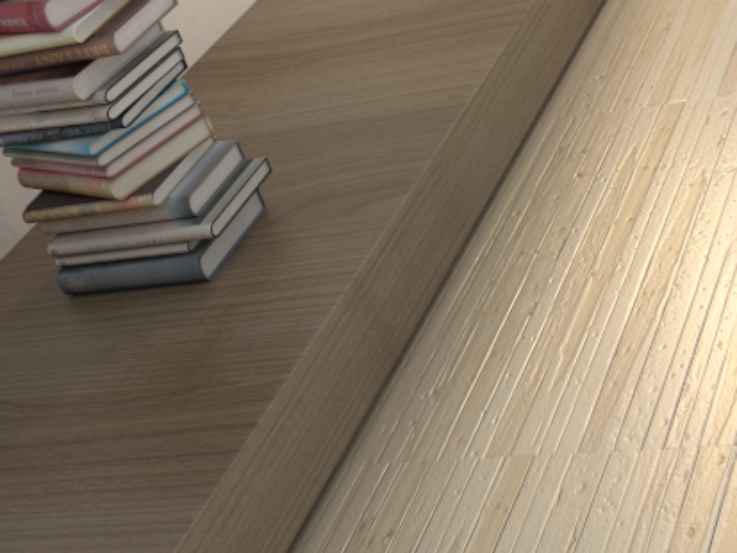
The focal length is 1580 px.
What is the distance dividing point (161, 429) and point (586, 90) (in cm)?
114

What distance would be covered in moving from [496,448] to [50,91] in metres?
0.75

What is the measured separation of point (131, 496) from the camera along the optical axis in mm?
1842

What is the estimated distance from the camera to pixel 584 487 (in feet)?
5.98

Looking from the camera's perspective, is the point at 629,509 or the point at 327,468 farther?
the point at 327,468

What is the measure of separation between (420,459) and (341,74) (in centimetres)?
97

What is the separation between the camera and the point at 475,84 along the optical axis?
2513 mm

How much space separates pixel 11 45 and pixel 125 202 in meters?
0.26

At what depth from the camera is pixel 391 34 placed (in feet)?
9.31

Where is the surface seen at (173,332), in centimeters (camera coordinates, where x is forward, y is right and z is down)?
(215, -26, 7)

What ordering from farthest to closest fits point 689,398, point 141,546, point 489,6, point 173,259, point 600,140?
point 489,6, point 600,140, point 173,259, point 689,398, point 141,546

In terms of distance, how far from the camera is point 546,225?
2.38 metres

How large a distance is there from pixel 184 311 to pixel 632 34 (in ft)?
3.70

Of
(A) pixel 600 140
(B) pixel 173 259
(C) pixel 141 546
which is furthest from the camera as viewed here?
(A) pixel 600 140

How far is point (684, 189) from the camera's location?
233cm

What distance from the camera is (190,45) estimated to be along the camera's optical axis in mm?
3062

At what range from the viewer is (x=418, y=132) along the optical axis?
7.97 ft

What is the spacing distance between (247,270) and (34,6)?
1.49 ft

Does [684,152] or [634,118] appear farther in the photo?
[634,118]

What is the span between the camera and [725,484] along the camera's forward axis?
1740mm

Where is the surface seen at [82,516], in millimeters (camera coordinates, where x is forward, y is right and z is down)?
(1844, -320, 270)

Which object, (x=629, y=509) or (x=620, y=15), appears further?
(x=620, y=15)

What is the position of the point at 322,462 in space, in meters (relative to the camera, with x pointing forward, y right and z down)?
(1.99, -0.06, 0.23)
